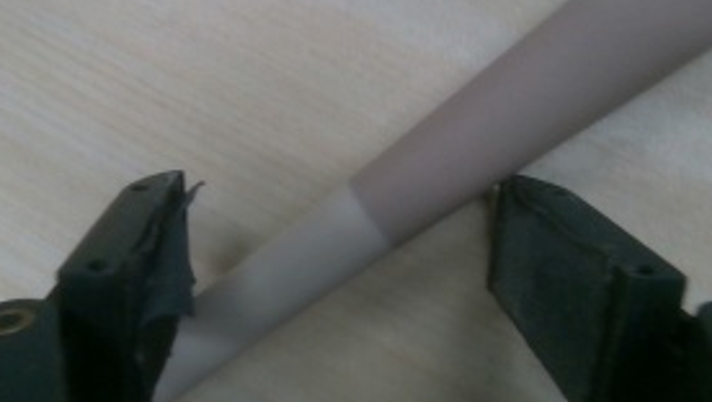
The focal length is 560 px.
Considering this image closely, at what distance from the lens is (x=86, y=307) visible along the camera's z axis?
62mm

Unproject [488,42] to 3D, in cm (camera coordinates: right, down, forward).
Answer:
(2.7, -3.3, 11.8)

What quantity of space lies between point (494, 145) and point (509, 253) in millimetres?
23

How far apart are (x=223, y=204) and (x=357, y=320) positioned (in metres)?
0.037

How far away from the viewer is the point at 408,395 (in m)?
0.120

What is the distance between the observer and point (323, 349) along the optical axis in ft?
0.393

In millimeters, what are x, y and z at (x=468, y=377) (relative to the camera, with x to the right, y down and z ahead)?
(22, 36, 120)

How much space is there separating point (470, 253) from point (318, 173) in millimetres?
35

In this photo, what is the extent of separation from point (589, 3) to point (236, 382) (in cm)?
10.2

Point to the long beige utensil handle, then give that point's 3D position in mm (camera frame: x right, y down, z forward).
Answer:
(568, 70), at (37, -23, 104)

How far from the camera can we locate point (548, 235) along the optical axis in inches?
3.23

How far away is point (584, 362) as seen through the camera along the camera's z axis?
0.244 feet

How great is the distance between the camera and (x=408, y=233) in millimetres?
112

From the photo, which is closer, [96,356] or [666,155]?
[96,356]

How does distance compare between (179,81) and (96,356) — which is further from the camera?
(179,81)

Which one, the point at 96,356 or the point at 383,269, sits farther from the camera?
the point at 383,269

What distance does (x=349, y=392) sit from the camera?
0.394 ft

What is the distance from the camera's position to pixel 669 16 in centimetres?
10.1
